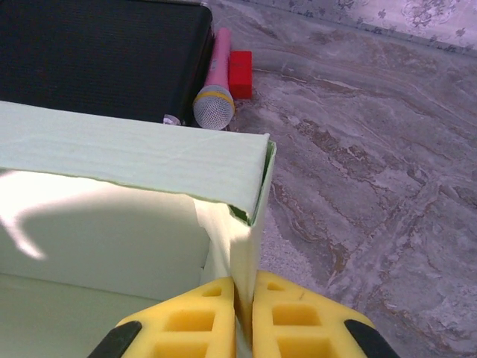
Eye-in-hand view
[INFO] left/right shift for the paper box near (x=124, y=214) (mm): left by 59
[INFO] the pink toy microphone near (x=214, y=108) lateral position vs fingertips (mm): left by 30
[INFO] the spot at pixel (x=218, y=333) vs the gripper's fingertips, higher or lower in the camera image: lower
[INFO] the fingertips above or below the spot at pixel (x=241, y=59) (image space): below
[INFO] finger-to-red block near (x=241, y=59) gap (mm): 361
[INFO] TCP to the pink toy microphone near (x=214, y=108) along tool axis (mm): 278
